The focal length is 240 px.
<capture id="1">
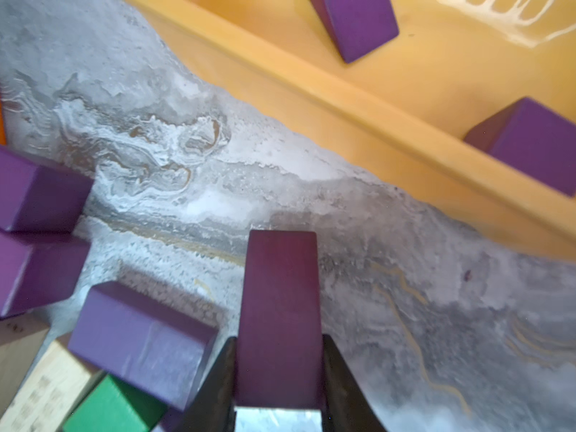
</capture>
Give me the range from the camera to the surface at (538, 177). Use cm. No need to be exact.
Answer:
9
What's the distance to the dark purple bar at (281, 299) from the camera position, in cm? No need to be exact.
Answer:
9
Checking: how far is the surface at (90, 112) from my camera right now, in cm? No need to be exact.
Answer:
13
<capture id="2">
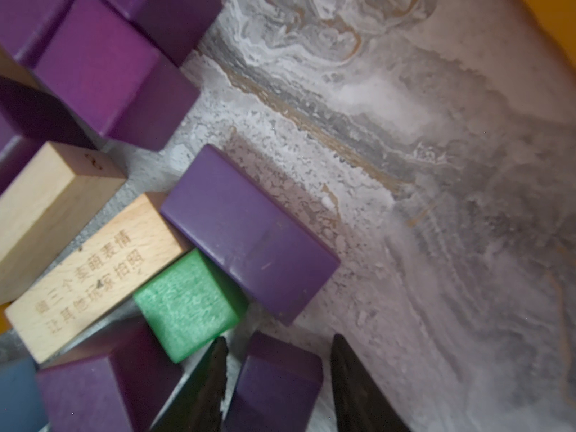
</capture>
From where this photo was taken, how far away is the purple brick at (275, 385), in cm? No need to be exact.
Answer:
8
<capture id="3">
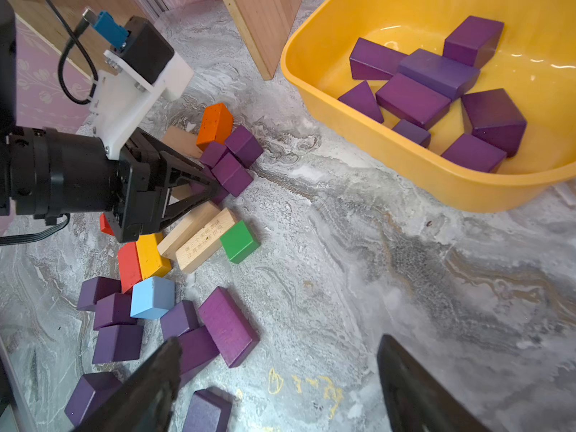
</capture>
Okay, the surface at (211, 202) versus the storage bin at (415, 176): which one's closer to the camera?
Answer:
storage bin at (415, 176)
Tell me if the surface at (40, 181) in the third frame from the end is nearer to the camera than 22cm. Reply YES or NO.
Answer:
YES
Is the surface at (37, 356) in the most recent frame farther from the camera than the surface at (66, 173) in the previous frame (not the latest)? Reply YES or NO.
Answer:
YES
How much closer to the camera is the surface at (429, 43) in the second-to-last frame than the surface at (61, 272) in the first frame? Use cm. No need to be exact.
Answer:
2
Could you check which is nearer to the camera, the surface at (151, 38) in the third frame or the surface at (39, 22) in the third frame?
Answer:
surface at (151, 38) in the third frame
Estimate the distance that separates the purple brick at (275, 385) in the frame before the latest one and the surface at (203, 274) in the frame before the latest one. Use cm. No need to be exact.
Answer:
4
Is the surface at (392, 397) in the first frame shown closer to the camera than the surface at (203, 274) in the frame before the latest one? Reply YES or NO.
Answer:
NO
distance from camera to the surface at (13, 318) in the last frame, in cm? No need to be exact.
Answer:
35
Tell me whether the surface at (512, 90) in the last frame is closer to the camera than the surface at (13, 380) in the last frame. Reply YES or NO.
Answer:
YES
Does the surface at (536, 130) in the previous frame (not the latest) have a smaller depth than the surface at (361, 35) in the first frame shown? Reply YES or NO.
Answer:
YES
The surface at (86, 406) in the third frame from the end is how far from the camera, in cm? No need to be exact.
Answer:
10
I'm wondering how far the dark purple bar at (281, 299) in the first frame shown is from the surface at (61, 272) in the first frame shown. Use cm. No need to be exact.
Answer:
11
